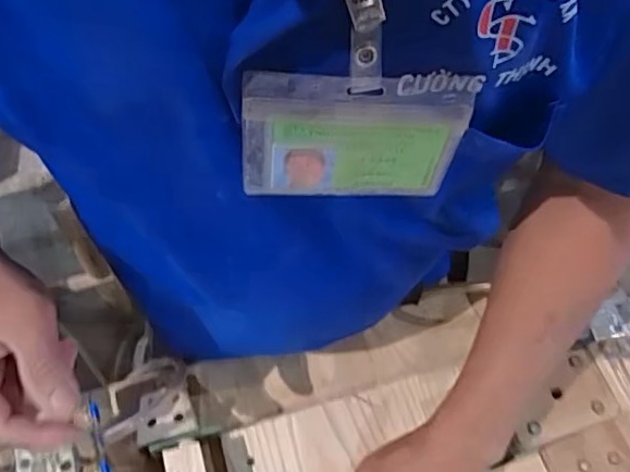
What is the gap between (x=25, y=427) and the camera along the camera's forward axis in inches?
15.11

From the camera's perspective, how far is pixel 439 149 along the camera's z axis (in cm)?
29.1

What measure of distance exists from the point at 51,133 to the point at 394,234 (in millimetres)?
206

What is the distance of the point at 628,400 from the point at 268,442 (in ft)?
1.048

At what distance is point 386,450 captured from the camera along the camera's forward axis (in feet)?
1.555

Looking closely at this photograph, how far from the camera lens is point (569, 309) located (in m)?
0.401

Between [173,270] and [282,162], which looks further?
[173,270]

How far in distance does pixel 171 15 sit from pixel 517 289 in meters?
0.297

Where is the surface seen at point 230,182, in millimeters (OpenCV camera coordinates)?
(-43, -27, 311)

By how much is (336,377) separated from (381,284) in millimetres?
181

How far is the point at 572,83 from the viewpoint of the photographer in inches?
11.26

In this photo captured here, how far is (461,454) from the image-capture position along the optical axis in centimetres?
45.2

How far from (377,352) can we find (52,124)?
420 mm

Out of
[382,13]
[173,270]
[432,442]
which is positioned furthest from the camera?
[432,442]

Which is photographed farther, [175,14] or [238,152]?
[238,152]

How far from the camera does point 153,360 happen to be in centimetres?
62.7

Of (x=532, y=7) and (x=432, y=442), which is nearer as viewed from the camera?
(x=532, y=7)

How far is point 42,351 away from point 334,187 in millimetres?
211

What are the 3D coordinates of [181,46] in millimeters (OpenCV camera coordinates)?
(-52, -74, 239)

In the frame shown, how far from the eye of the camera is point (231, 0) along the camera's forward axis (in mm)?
226

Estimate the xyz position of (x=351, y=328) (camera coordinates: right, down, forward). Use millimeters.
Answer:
(32, 80, 534)

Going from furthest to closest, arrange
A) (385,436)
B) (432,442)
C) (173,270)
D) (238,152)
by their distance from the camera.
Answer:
(385,436)
(432,442)
(173,270)
(238,152)

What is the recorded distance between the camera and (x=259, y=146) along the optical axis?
28.3 centimetres
